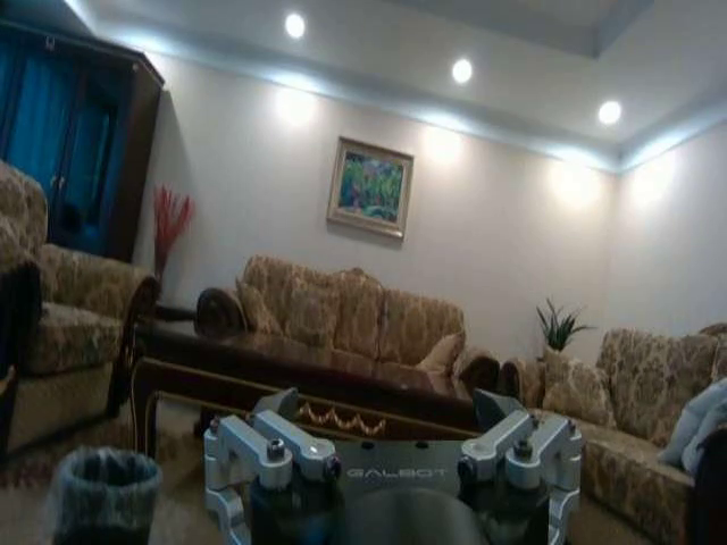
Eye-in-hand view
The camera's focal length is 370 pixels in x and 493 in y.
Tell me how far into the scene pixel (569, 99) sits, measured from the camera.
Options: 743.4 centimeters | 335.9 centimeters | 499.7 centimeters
335.9 centimeters
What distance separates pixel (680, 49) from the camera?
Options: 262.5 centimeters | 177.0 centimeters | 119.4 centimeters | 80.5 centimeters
262.5 centimeters
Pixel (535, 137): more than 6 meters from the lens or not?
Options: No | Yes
No
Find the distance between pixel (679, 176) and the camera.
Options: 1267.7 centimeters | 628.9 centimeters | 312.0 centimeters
312.0 centimeters
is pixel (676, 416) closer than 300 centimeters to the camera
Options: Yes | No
Yes
